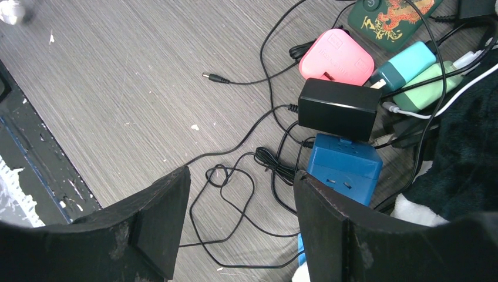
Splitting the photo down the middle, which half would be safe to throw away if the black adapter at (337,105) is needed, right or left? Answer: left
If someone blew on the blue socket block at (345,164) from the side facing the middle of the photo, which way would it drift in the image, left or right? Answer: right
